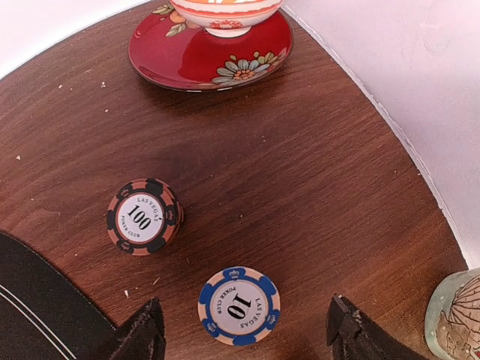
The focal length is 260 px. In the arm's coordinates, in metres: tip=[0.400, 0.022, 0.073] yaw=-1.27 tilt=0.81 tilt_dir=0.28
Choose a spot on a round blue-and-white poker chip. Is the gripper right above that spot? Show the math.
Round blue-and-white poker chip: pixel (238, 301)
Going straight down, the gripper lands at: (247, 308)
Gap right in the image ≈ -0.004 m
Gap up in the image ≈ 0.003 m
Image right, in the arm's axes = (cos(yaw), sin(yaw)) = (cos(-1.27), sin(-1.27)) = (0.296, -0.955)
Image up, in the arm's axes = (-sin(yaw), cos(yaw)) = (0.955, 0.296)
Move = gap right × image right + gap up × image up = -0.004 × (0.296, -0.955) + 0.003 × (0.955, 0.296) = (0.002, 0.005) m
New position = tip + move = (0.400, 0.022) + (0.002, 0.005) = (0.402, 0.027) m
Distance to move = √(0.002² + 0.005²) = 0.005 m
Lined up (within 0.02 m)? 0.005 < 0.02, so yes
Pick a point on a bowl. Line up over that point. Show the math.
Bowl: pixel (223, 18)
Going straight down, the gripper lands at: (247, 308)
Gap right in the image ≈ -0.014 m
Gap up in the image ≈ 0.197 m
Image right, in the arm's axes = (cos(yaw), sin(yaw)) = (cos(-1.27), sin(-1.27)) = (0.296, -0.955)
Image up, in the arm's axes = (-sin(yaw), cos(yaw)) = (0.955, 0.296)
Move = gap right × image right + gap up × image up = -0.014 × (0.296, -0.955) + 0.197 × (0.955, 0.296) = (0.184, 0.072) m
New position = tip + move = (0.400, 0.022) + (0.184, 0.072) = (0.584, 0.094) m
Distance to move = √(0.184² + 0.072²) = 0.198 m
Lined up before the move (within 0.02 m)? 0.198 ≥ 0.02, so no
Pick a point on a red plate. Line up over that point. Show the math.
Red plate: pixel (172, 52)
Going straight down, the gripper lands at: (247, 308)
Gap right in the image ≈ -0.065 m
Gap up in the image ≈ 0.209 m
Image right, in the arm's axes = (cos(yaw), sin(yaw)) = (cos(-1.27), sin(-1.27)) = (0.296, -0.955)
Image up, in the arm's axes = (-sin(yaw), cos(yaw)) = (0.955, 0.296)
Move = gap right × image right + gap up × image up = -0.065 × (0.296, -0.955) + 0.209 × (0.955, 0.296) = (0.180, 0.124) m
New position = tip + move = (0.400, 0.022) + (0.180, 0.124) = (0.580, 0.146) m
Distance to move = √(0.180² + 0.124²) = 0.219 m
Lined up before the move (within 0.02 m)? 0.219 ≥ 0.02, so no
